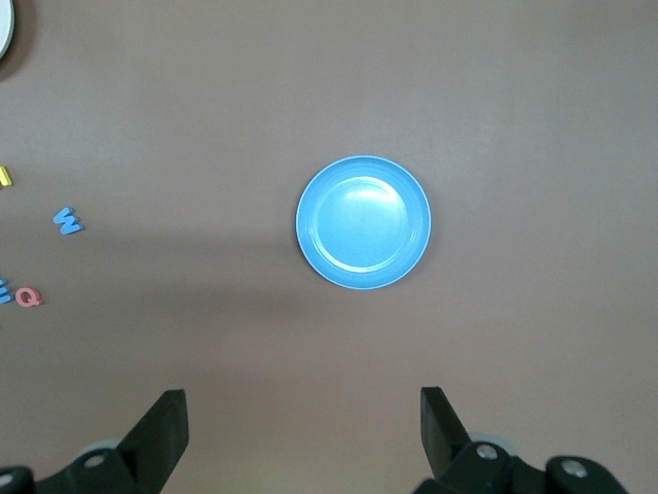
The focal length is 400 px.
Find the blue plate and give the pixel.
(x=364, y=221)
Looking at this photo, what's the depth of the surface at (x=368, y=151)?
59.2 centimetres
